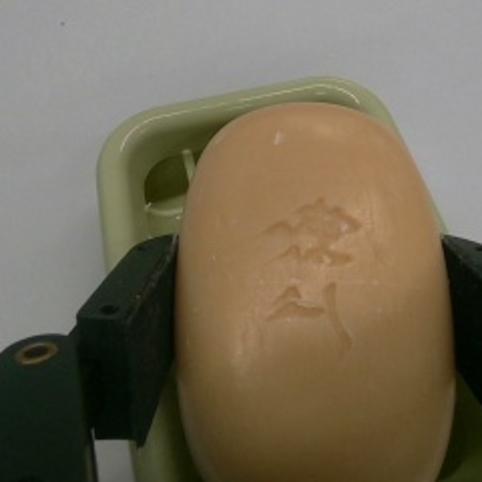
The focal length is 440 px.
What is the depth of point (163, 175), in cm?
13.3
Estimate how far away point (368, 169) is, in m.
0.084
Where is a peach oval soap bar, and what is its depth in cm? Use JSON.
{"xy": [316, 336], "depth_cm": 7.3}
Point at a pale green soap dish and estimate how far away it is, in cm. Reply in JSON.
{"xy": [155, 145], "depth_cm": 12.5}
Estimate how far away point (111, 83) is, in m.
0.169
